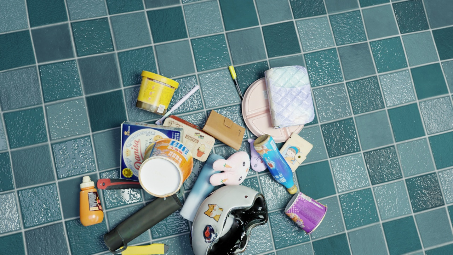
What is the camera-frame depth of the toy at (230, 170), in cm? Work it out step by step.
Edge pixels: (212, 167), (249, 167)
Real size across the view ~ 11.6 cm
Size in pixels = 249 - 212 = 37 px
Focal length ~ 320 px
Distance from the camera = focal length * real size / size in pixels = 320 * 11.6 / 37 = 100.3 cm
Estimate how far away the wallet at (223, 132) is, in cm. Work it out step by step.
Edge pixels: (206, 120), (242, 140)
Real size across the view ~ 13.1 cm
Size in pixels = sqrt((242 - 206)**2 + (140 - 120)**2) = 41 px
Distance from the camera = focal length * real size / size in pixels = 320 * 13.1 / 41 = 102.2 cm
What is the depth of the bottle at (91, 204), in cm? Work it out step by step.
Edge pixels: (83, 176), (95, 224)
Real size across the view ~ 15.0 cm
Size in pixels = sqrt((95 - 83)**2 + (224 - 176)**2) = 49 px
Distance from the camera = focal length * real size / size in pixels = 320 * 15.0 / 49 = 98.0 cm
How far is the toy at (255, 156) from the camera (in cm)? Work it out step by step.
Edge pixels: (248, 138), (262, 171)
Real size across the view ~ 11.6 cm
Size in pixels = sqrt((262 - 248)**2 + (171 - 138)**2) = 36 px
Distance from the camera = focal length * real size / size in pixels = 320 * 11.6 / 36 = 103.1 cm
